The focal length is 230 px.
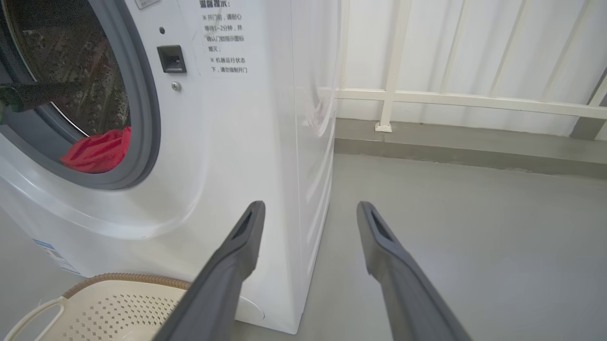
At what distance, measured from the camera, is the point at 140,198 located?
0.320 metres

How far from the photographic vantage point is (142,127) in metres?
0.244

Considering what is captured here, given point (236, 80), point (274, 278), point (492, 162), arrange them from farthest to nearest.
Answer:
point (492, 162) → point (274, 278) → point (236, 80)

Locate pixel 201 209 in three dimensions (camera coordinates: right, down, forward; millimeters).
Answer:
(-118, 25, 273)

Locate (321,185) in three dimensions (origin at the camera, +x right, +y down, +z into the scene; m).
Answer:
(0.042, -0.006, 0.507)

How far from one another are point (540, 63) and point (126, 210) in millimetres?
1407

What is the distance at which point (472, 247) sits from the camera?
60.5cm

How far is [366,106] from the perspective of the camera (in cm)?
111.3

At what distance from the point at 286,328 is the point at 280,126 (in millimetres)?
367

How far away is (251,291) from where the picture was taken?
0.354 metres

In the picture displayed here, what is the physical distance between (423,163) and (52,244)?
3.806ft

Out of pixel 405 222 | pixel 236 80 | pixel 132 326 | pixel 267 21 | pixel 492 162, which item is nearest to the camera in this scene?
pixel 267 21

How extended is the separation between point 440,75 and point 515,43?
26.3 cm

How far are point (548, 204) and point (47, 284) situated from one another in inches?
57.74

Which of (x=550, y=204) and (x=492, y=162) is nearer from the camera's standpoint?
(x=550, y=204)

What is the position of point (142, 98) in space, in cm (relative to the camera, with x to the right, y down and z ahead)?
(-15.5, -8.8, 22.4)

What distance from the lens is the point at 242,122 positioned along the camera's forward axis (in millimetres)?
196

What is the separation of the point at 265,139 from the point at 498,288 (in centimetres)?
62.5

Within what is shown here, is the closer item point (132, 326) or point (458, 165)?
point (132, 326)

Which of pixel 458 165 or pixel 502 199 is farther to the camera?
pixel 458 165

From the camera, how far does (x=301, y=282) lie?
1.307 feet

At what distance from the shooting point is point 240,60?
0.169 metres

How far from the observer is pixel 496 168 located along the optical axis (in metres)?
0.925
